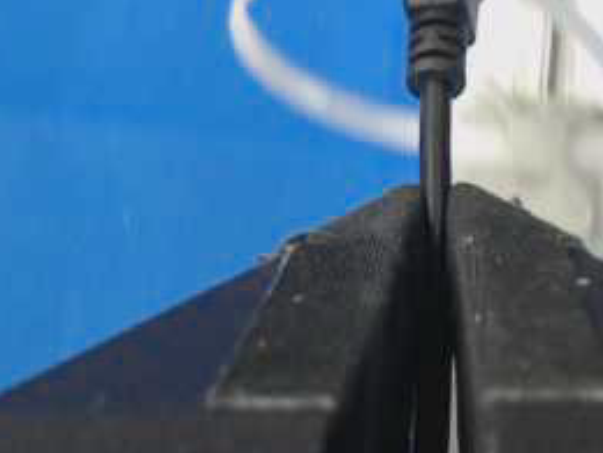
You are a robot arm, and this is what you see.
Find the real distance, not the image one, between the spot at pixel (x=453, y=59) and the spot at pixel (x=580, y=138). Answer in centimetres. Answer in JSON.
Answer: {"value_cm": 5.4}
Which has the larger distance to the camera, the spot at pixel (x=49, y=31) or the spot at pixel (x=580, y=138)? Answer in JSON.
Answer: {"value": "spot at pixel (x=49, y=31)"}
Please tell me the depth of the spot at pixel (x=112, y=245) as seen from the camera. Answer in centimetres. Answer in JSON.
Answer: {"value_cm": 24.7}
